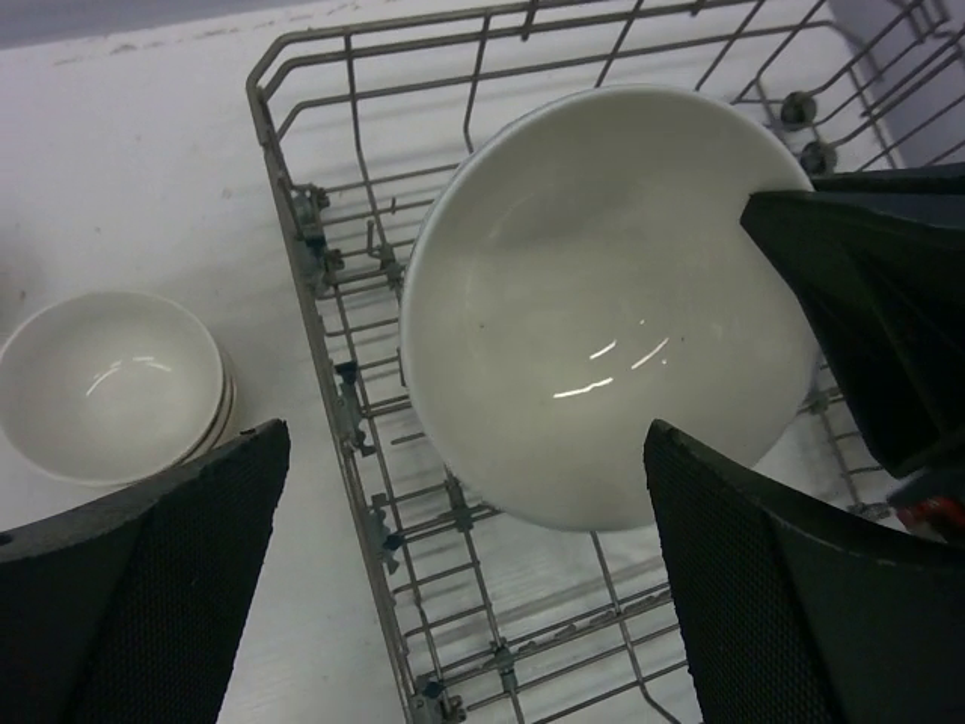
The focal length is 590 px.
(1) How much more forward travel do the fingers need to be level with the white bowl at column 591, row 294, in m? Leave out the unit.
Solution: 0.065
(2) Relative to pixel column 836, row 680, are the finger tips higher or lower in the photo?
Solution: higher
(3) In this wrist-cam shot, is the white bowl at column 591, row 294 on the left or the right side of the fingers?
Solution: right
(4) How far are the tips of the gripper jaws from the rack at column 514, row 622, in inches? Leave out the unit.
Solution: 13.0
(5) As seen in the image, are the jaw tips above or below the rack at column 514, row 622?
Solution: above
